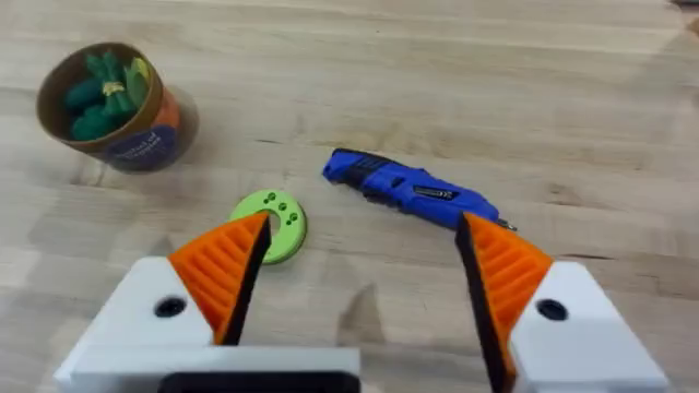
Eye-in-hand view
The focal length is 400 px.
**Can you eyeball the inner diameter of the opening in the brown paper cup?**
12.3 cm.

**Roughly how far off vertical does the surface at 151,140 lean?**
2 deg.

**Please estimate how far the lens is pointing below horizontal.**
70 deg.

